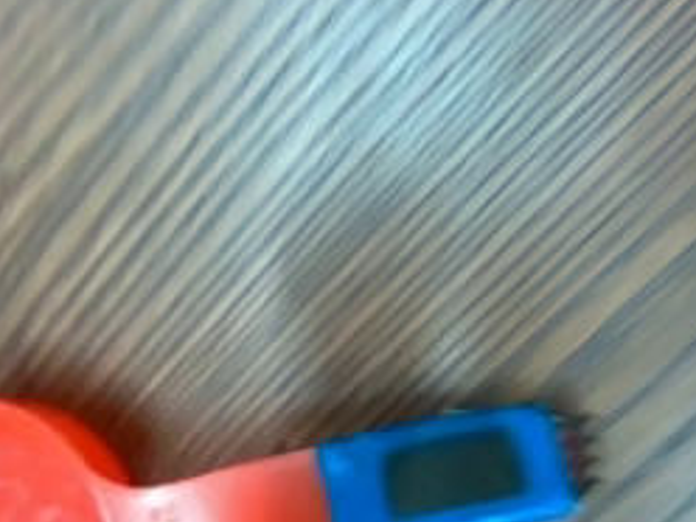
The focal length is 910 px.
Going straight from the blue handle at 450,481 to pixel 74,427 covers 3.2 inches.
The direct distance between pixel 21,113 and pixel 301,492 works out to 3.9 inches.
The blue handle at 450,481 sits 6.8 inches from the camera.
A string stretched from pixel 256,416 to pixel 646,94 would measure 4.0 inches.
Looking at pixel 646,94 and pixel 256,416, the camera sits closer to pixel 646,94.
The z-distance from the camera to pixel 74,427 is 7.7 inches.
The picture puts pixel 301,492 at a depth of 7.1 inches.
Pixel 529,239 lies at a distance from pixel 155,189 of about 3.0 inches.
